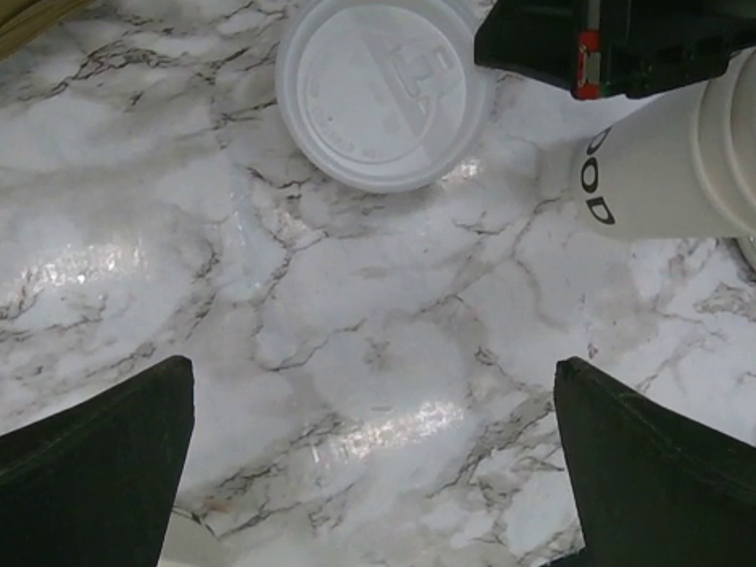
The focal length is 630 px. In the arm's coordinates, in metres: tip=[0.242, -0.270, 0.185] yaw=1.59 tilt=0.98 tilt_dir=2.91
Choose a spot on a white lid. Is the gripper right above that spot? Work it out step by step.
White lid: pixel (384, 94)
Going straight down, the gripper lands at: (271, 353)
Gap right in the picture ≈ 0.039 m
Gap up in the picture ≈ 0.113 m
Picture right, in the arm's axes = (cos(yaw), sin(yaw)) = (cos(1.59), sin(1.59)) = (-0.019, 1.000)
Picture up, in the arm's axes = (-sin(yaw), cos(yaw)) = (-1.000, -0.019)
Move = gap right * picture right + gap up * picture up = 0.039 * (-0.019, 1.000) + 0.113 * (-1.000, -0.019) = (-0.114, 0.037) m
Goal = tip + move = (0.242, -0.270) + (-0.114, 0.037) = (0.128, -0.233) m
Distance to move = sqrt((-0.114)^2 + 0.037^2) = 0.120 m
Lined up (within 0.02 m)? 0.120 >= 0.02, so no
